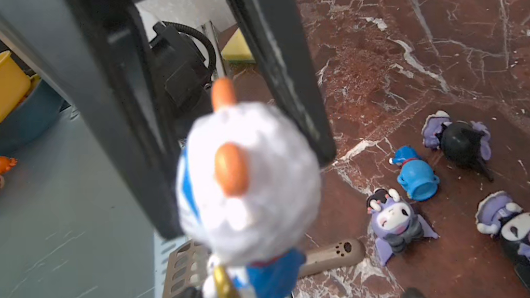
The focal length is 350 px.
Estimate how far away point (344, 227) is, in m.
0.325
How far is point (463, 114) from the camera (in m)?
0.357
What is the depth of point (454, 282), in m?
0.264
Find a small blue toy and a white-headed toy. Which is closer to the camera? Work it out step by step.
Small blue toy: pixel (417, 179), depth ≈ 30.2 cm
White-headed toy: pixel (247, 168), depth ≈ 5.8 cm
Comparison: 5.8 < 30.2
Answer: white-headed toy
